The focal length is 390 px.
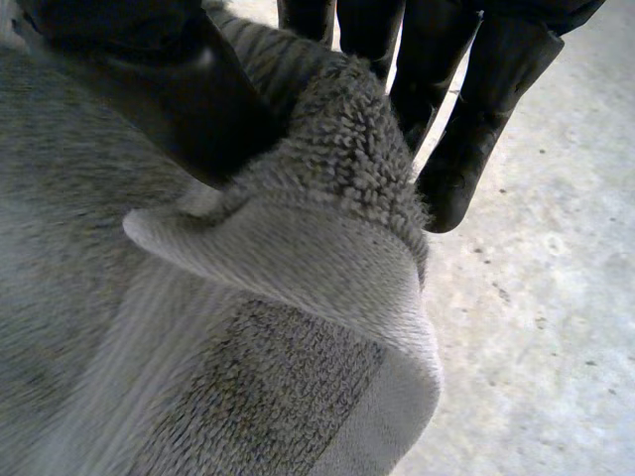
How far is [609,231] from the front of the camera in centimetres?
70.8

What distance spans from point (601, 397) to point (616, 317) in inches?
5.41

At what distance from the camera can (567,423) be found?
1.888ft

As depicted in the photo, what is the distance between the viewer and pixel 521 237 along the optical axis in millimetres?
674

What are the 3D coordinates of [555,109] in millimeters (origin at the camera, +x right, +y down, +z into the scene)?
(496, -258, 797)

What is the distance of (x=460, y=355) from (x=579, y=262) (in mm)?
291

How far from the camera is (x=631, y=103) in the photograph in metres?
0.838

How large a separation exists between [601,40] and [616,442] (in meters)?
0.849

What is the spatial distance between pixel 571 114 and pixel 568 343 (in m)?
0.477

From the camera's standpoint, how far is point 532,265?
0.659 meters

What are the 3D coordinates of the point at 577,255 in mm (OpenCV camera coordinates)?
(463, 36, 680)

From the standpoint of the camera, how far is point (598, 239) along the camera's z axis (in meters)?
0.698

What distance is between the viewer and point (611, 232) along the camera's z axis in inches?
27.89

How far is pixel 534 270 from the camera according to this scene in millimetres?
656

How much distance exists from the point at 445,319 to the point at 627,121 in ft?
2.067

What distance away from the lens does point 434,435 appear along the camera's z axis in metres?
0.544

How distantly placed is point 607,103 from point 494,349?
0.621 meters

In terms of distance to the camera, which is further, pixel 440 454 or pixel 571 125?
pixel 571 125

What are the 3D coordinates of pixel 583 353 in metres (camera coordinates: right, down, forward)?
(0.429, 0.189, 0.615)
